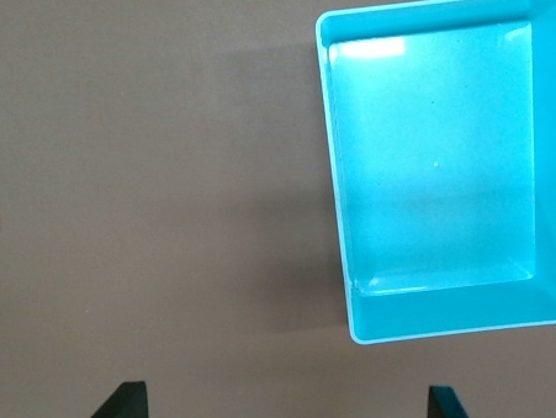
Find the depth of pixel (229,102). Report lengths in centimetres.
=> 53.9
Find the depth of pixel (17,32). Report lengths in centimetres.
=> 54.7
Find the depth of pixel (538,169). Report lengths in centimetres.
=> 50.4
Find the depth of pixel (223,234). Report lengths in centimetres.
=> 57.2
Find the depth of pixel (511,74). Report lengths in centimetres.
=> 49.7
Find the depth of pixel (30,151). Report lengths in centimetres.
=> 57.4
